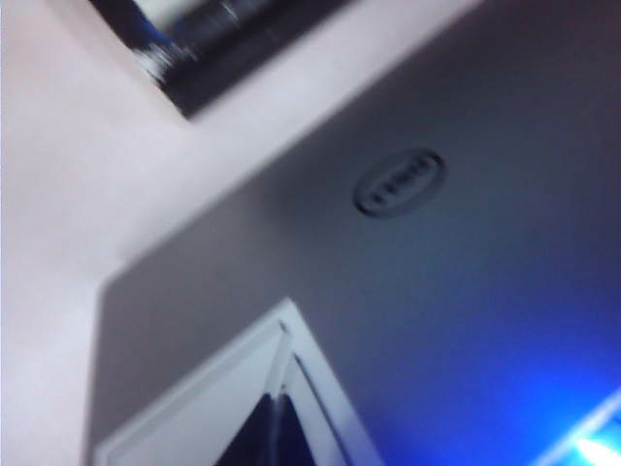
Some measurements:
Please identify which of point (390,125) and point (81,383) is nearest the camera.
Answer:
Of point (390,125) and point (81,383), nearest the camera position is point (390,125).
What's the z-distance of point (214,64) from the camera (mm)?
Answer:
The depth of point (214,64) is 257 mm.
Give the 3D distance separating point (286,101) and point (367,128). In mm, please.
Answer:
In the real scene, point (286,101) and point (367,128) are separated by 83 mm, point to point.
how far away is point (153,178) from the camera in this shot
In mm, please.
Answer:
The camera is separated from point (153,178) by 282 mm.
